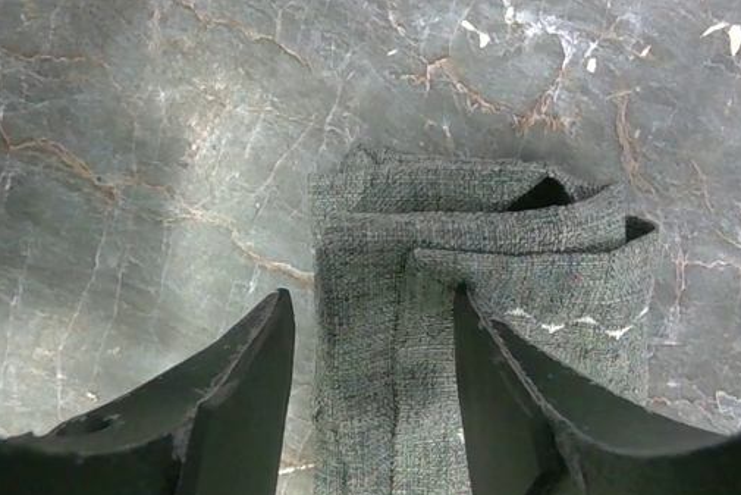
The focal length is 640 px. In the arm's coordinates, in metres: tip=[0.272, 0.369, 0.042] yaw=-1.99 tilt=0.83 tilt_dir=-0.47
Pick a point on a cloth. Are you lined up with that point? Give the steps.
Cloth: at (420, 228)
Where the gripper would land if lowered straight down: (371, 298)
Gap right in the picture ≈ 0.012 m
Gap up in the picture ≈ 0.018 m
Picture right, in the arm's axes = (cos(yaw), sin(yaw)) = (cos(-1.99), sin(-1.99)) = (-0.407, -0.913)
Picture up, in the arm's axes = (-sin(yaw), cos(yaw)) = (0.913, -0.407)
Move = gap right · picture right + gap up · picture up = 0.012 · (-0.407, -0.913) + 0.018 · (0.913, -0.407) = (0.012, -0.018) m
Goal = tip + move = (0.272, 0.369) + (0.012, -0.018) = (0.284, 0.351) m
Length of the move = √(0.012² + (-0.018)²) = 0.022 m
Lined up (within 0.02 m)? 0.022 ≥ 0.02, so no
